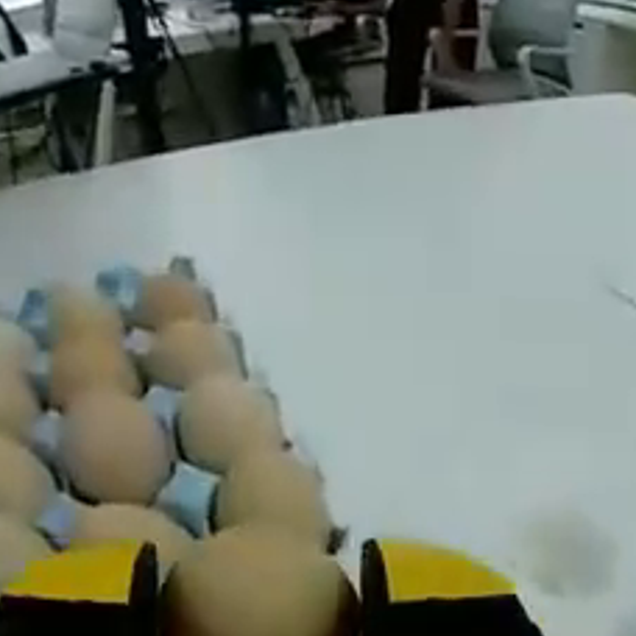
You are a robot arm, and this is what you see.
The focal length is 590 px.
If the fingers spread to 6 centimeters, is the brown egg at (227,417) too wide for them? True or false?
False.
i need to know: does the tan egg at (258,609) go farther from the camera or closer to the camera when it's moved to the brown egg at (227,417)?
Farther.
